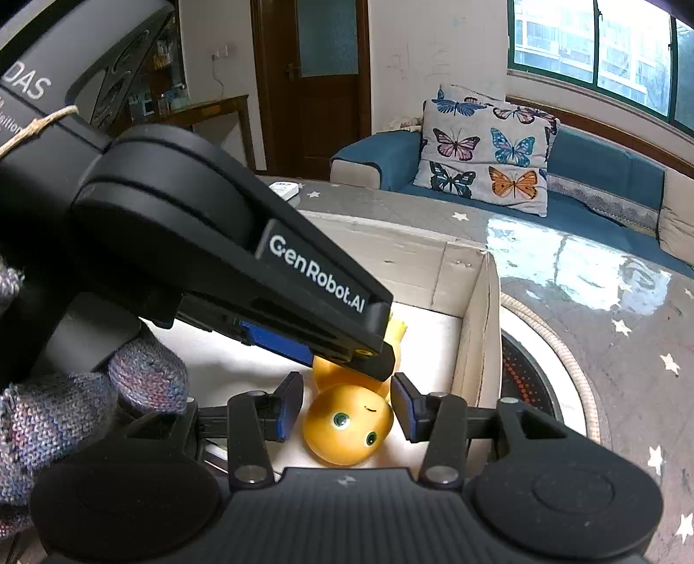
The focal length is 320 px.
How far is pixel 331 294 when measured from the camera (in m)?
0.077

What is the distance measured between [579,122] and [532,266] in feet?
6.120

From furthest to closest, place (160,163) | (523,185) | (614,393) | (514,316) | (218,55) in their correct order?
(218,55) → (523,185) → (514,316) → (614,393) → (160,163)

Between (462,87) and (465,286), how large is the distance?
1.528 meters

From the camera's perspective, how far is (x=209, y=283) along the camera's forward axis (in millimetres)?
65

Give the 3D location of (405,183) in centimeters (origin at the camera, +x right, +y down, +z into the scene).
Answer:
(24.9, -42.4, 133.7)

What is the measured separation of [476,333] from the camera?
7.49 inches

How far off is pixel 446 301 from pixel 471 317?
3.1cm

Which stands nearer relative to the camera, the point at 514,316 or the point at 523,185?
the point at 514,316

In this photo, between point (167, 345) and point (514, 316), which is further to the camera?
point (514, 316)

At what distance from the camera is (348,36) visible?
1.755m

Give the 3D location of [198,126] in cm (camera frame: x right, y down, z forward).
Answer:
(-125.1, -134.0, 233.6)

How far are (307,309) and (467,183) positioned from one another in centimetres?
137.7

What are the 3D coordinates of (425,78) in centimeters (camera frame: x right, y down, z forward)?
(43.6, -114.5, 152.3)

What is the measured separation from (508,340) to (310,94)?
2305mm

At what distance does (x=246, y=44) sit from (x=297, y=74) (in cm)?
45.4

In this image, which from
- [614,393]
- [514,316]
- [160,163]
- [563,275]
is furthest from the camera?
[563,275]

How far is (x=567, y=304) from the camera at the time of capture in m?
0.259

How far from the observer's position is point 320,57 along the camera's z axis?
191.7cm

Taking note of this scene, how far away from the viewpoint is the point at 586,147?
1.169 meters

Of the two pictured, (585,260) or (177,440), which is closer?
(177,440)

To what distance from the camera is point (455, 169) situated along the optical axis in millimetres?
1294

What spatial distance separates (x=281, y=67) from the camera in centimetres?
195.3
